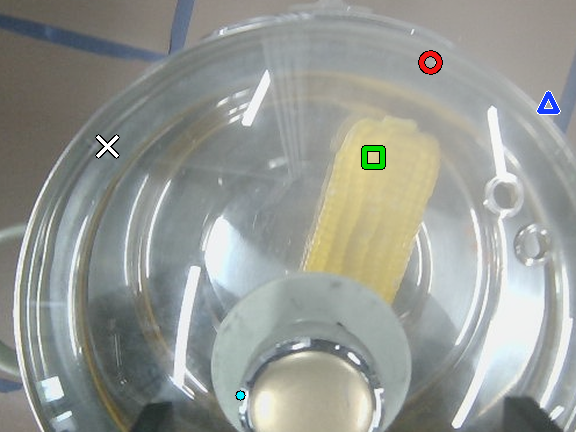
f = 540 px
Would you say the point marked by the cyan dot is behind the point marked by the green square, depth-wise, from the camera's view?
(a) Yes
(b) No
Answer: b
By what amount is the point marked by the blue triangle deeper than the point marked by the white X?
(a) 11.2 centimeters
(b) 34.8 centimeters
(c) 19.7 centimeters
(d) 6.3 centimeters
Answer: a
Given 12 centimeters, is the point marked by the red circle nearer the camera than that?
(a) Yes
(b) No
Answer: b
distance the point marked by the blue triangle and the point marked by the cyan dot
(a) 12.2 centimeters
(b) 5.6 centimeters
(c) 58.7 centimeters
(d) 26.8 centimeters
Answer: d
